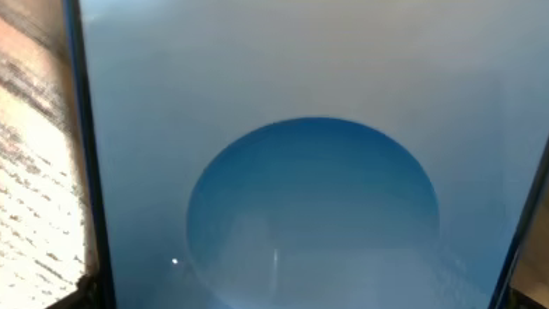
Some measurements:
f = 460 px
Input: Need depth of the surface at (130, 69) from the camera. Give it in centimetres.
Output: 7.1 cm
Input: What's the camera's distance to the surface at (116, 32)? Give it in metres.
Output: 0.069 m
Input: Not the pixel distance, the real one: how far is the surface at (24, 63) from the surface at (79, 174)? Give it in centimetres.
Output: 2.1 cm
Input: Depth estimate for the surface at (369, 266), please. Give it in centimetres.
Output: 8.4 cm
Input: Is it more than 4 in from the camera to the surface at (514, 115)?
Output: no
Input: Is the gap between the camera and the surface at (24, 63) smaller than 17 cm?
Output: yes
